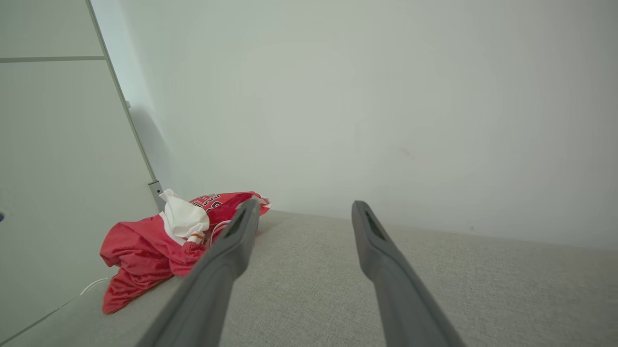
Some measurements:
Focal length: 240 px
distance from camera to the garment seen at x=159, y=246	34.5 centimeters
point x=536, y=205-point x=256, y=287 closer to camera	Point x=256, y=287
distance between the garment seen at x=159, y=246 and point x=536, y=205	65.5 centimeters
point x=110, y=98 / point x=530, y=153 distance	132.2 centimeters
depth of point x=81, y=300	37.4 centimeters
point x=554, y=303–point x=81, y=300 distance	62.7 centimeters
